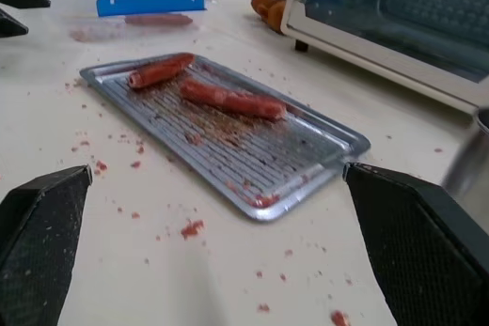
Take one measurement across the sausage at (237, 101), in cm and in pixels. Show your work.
Actual size ~ 9.5 cm
Edge pixels: (180, 88), (285, 112)
Size in pixels = sqrt((285 - 180)**2 + (112 - 88)**2) = 108 px
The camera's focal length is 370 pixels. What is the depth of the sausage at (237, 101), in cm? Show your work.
Distance = focal length * actual size / size in pixels = 370 * 9.5 / 108 = 32.5 cm
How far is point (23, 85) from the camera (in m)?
0.331
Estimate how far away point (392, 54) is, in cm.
40.3
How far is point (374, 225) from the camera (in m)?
0.087
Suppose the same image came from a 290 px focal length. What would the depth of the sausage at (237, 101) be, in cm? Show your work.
Distance = focal length * actual size / size in pixels = 290 * 9.5 / 108 = 25.5 cm
